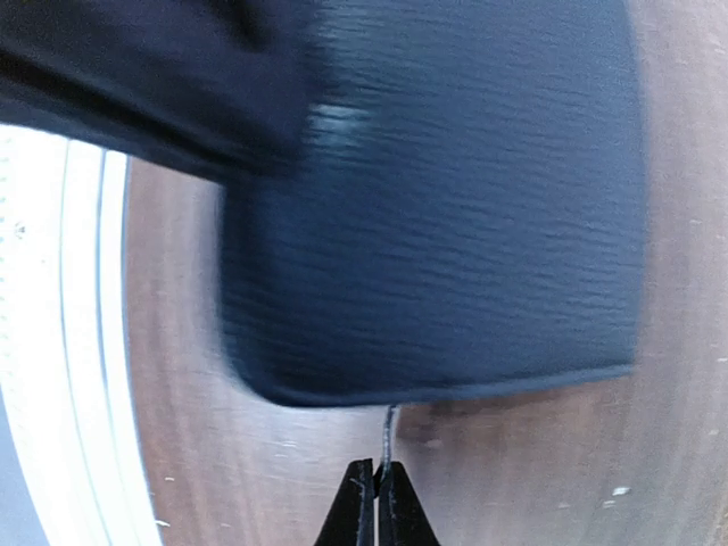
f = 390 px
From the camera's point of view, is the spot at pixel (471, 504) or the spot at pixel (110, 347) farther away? the spot at pixel (110, 347)
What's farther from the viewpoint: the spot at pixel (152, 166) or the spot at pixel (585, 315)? the spot at pixel (152, 166)
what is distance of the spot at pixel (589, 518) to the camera 0.10 meters
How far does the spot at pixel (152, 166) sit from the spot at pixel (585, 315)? 0.15 meters
